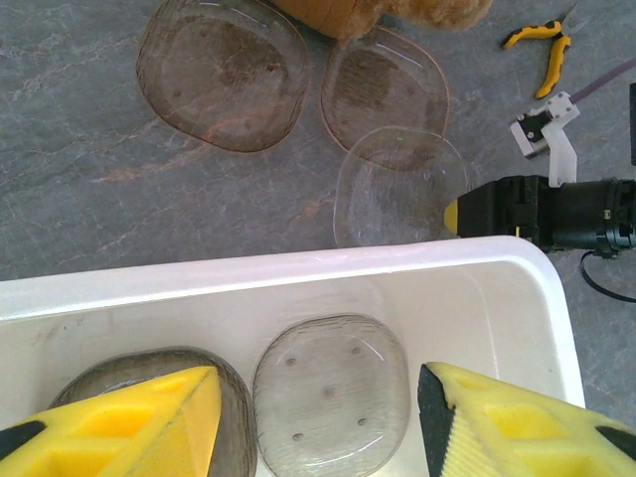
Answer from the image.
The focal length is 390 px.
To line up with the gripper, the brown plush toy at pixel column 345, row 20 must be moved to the left in this image.
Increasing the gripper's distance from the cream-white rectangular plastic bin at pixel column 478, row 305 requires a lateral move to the left.
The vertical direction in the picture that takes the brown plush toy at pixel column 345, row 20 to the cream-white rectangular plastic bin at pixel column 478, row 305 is down.
